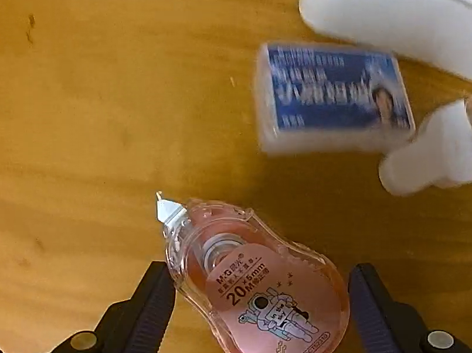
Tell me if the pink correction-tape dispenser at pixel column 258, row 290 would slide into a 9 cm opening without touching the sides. Yes.
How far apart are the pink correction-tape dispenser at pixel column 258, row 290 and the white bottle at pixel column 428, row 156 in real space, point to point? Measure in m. Straight line: 0.152 m.
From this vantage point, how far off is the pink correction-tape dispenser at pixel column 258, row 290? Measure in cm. It's roughly 11.0 cm from the lens.
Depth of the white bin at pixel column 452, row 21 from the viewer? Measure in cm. The depth is 18.8 cm.
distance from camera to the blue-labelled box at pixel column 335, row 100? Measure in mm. Roughly 187 mm from the viewpoint.
